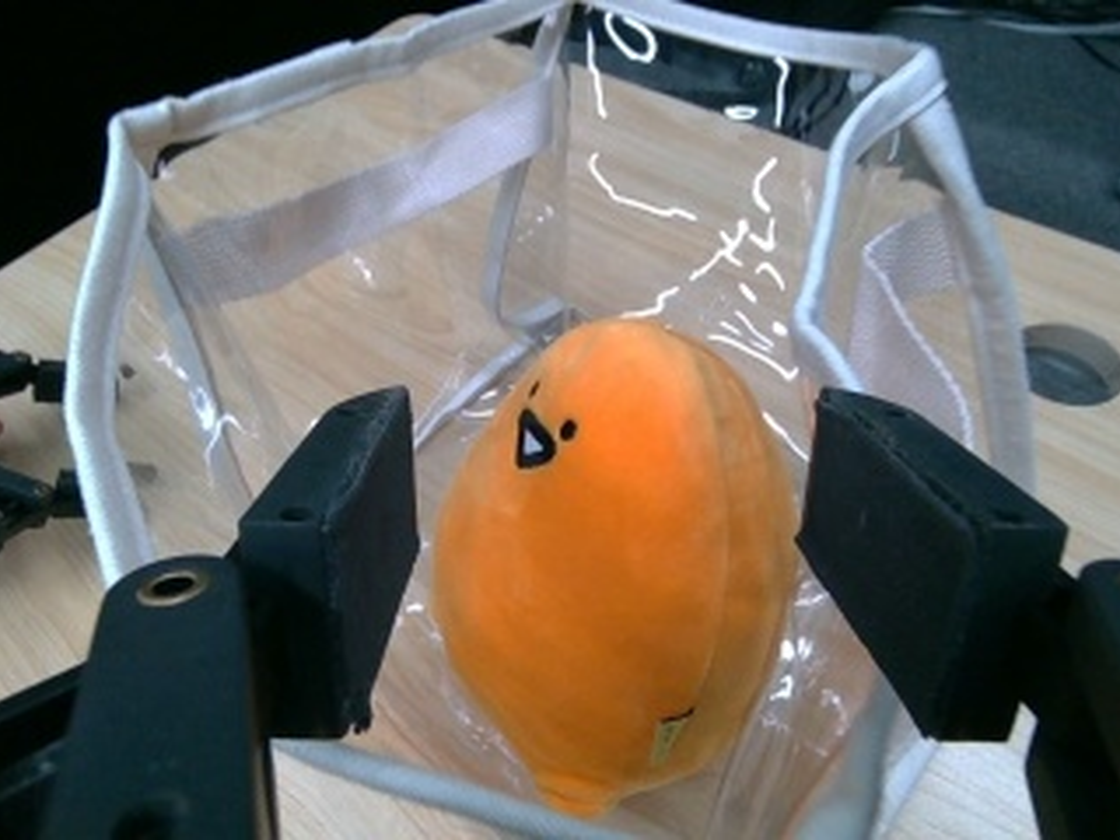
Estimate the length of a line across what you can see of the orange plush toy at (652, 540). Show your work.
Real span ≈ 11.5 cm
Opposite edges: (445, 653), (789, 466)
Span in pixels = √((789 − 445)² + (653 − 466)²) = 392 px
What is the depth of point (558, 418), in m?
0.208
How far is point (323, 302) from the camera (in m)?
0.435
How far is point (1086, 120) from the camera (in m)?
1.367
